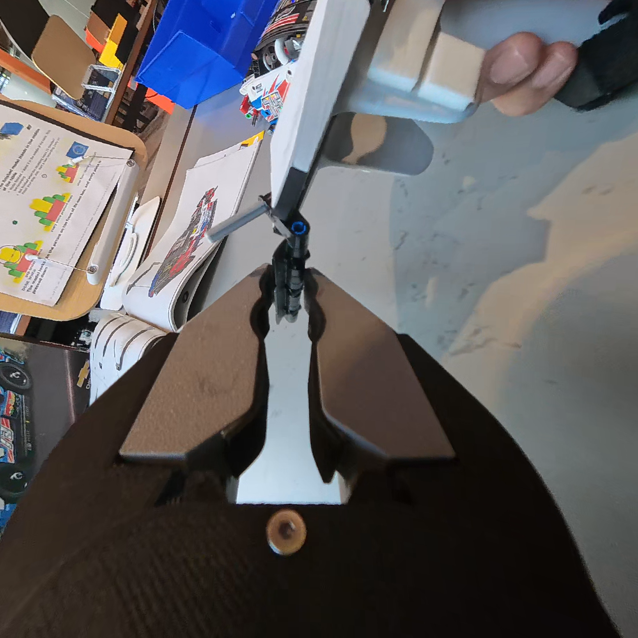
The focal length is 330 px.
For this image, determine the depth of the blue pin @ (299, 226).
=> Around 11.1 centimeters.
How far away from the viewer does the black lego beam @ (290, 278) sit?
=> Around 13.0 centimeters.
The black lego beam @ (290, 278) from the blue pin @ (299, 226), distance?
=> Around 2.5 centimeters.
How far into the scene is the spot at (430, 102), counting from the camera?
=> Around 10.6 centimeters.
